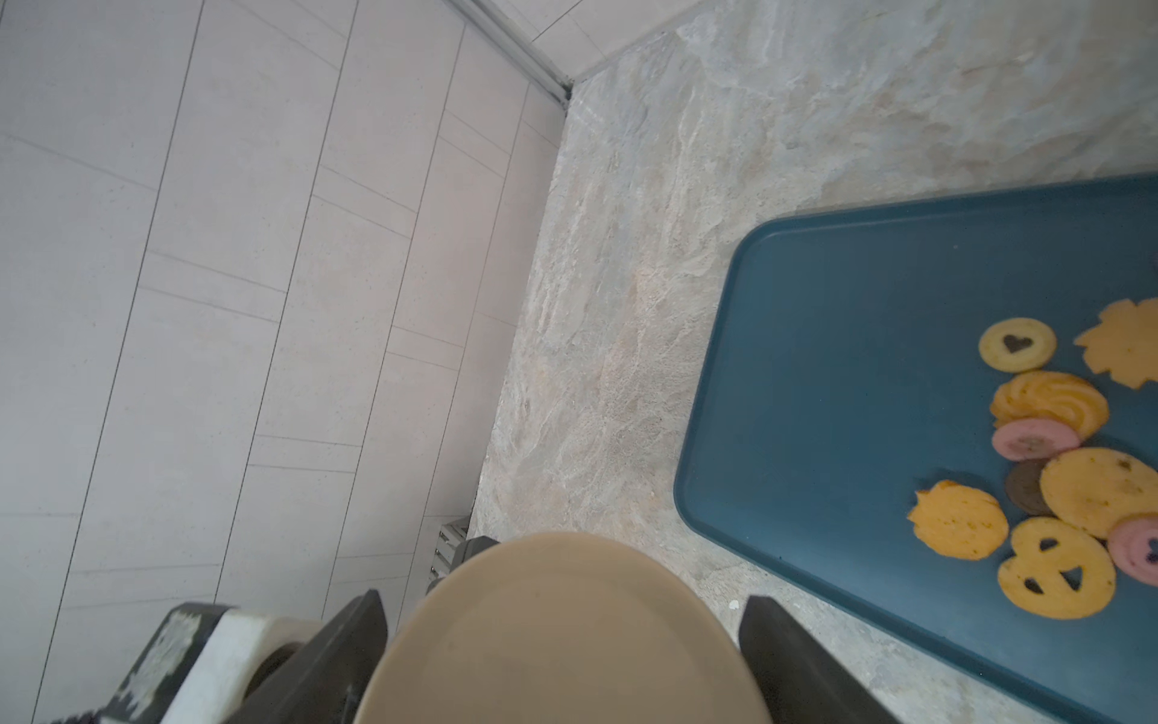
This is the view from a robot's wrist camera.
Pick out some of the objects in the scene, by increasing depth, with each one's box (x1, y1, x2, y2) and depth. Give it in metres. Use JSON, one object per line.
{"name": "brown cookie", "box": [1005, 459, 1053, 516], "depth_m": 0.230}
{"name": "round yellow cookie", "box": [979, 317, 1057, 373], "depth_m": 0.243}
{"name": "round yellow cookie", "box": [908, 480, 1009, 560], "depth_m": 0.243}
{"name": "blue tray", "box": [674, 176, 1158, 724], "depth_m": 0.311}

